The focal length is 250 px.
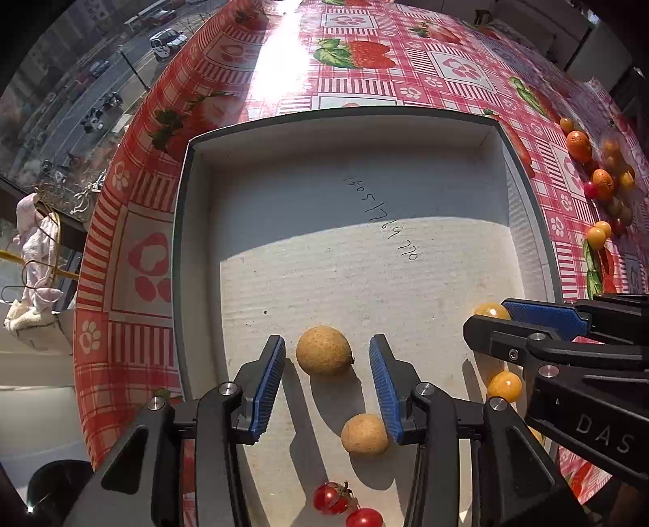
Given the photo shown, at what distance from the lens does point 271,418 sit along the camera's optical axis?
12.3 cm

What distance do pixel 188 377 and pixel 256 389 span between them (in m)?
0.05

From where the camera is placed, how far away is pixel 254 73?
0.18 m

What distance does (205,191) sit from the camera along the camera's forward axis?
140 mm

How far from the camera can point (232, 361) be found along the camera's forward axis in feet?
0.42

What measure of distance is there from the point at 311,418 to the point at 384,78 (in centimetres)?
27.8

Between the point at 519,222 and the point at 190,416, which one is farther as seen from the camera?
the point at 519,222

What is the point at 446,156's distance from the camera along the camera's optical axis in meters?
0.15

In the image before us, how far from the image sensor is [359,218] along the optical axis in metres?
0.14

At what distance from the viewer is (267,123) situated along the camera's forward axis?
12.3cm

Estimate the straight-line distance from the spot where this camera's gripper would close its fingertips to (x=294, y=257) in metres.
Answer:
0.05

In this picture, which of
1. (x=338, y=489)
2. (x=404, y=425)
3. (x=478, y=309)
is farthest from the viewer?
(x=478, y=309)

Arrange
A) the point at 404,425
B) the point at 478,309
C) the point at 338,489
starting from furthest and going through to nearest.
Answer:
the point at 478,309
the point at 338,489
the point at 404,425

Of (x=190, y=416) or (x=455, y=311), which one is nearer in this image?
(x=190, y=416)

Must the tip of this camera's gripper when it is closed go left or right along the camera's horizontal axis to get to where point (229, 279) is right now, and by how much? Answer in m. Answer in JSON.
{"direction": "left", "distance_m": 0.056}

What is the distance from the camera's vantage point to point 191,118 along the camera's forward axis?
150 mm

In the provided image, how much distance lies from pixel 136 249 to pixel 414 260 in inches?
6.59

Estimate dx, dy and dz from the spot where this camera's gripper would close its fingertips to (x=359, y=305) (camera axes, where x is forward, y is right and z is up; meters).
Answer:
(0.002, 0.018, 0.019)

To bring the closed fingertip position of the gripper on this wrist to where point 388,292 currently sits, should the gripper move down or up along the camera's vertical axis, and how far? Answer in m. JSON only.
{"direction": "up", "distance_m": 0.026}

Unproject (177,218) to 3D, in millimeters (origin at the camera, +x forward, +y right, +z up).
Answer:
(112, -78, 31)

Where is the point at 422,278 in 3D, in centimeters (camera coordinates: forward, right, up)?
(13.4, 5.4, -0.1)

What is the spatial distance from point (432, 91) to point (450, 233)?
0.499 feet

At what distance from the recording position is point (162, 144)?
0.13 meters

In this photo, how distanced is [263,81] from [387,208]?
0.18 m

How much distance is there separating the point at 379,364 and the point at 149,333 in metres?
0.13

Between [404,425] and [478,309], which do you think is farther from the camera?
[478,309]

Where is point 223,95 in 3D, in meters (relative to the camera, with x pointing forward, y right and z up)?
(0.166, -0.092, 0.162)
